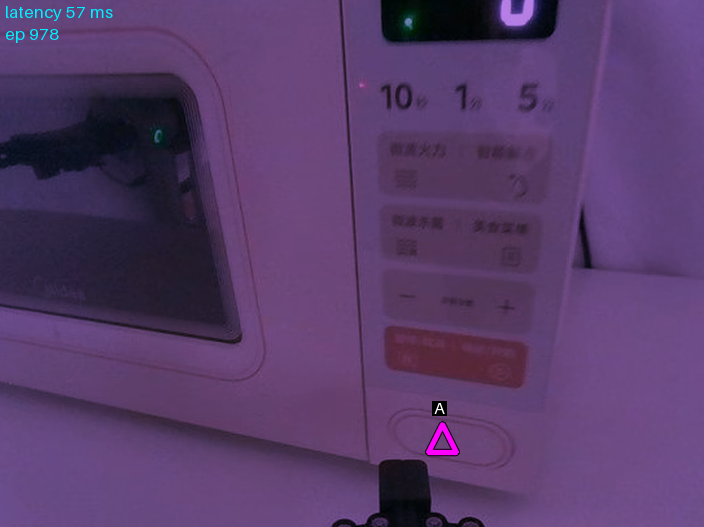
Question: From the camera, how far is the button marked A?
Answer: 23.5 centimeters.

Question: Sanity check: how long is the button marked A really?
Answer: 5.9 centimeters.

